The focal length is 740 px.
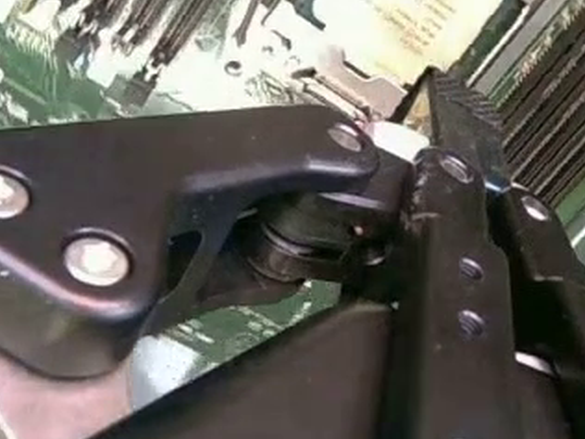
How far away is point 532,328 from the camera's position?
0.10 meters

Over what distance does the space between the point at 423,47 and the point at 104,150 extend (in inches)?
5.40

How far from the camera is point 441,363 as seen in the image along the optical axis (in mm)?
76

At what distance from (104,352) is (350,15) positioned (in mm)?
151

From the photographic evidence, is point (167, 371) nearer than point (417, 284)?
No

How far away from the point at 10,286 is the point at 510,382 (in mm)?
51

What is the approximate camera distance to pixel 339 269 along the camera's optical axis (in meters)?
0.12

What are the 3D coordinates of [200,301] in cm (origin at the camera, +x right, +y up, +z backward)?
(-1.3, -1.1, -10.9)

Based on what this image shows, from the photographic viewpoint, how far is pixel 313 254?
0.380 feet

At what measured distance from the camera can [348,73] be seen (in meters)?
0.21

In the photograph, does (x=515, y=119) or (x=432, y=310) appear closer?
(x=432, y=310)

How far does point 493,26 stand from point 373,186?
10.8 centimetres

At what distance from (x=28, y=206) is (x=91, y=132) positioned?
0.02 m

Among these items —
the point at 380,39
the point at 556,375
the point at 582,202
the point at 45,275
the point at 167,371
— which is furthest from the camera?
the point at 167,371

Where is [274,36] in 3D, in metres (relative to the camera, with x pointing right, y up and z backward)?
(-0.005, 0.053, -0.210)

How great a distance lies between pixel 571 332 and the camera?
3.67 inches

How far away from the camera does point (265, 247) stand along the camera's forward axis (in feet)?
0.37

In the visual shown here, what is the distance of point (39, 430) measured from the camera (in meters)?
0.07

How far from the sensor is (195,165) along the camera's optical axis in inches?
3.73

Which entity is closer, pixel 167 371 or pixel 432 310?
pixel 432 310

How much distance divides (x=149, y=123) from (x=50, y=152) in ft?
0.05

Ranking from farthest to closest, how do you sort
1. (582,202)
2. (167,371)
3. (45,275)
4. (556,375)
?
(167,371)
(582,202)
(556,375)
(45,275)

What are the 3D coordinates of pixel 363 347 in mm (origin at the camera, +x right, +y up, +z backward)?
(8, -15, -85)
